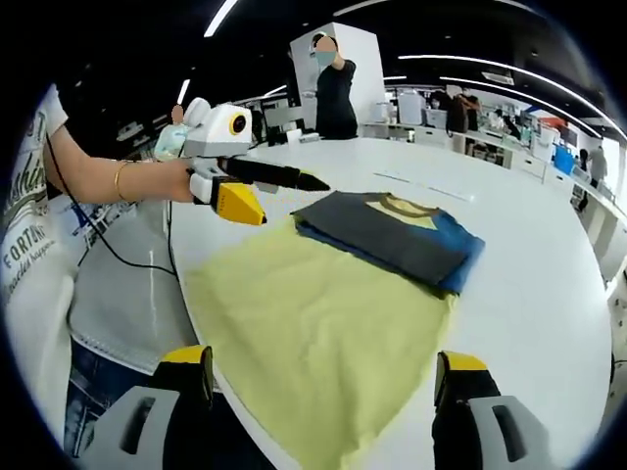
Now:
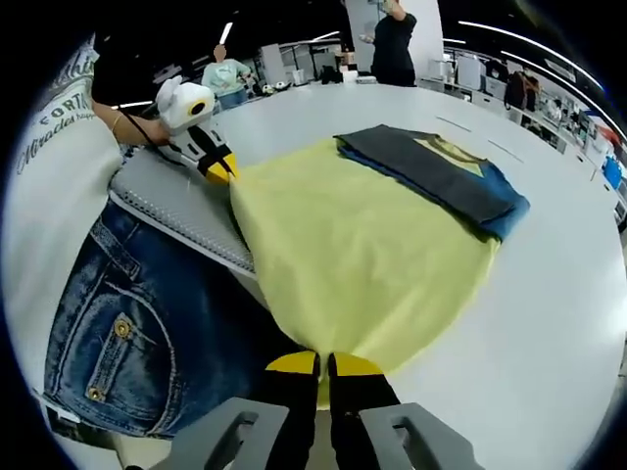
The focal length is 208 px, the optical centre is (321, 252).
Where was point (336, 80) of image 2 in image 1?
[281, 141]
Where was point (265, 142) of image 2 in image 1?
[209, 228]
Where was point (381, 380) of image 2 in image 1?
on the gripper
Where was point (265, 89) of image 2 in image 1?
hidden
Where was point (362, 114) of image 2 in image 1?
hidden
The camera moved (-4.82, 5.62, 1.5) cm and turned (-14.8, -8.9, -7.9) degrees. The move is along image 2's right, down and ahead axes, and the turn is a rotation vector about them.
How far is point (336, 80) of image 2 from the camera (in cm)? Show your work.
In image 1: (281, 141)
Lens distortion: too large to triangulate
Estimated depth ≈ 112.1 cm
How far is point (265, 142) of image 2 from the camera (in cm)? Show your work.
In image 1: (209, 228)
Lens distortion: too large to triangulate
Estimated depth ≈ 43.4 cm
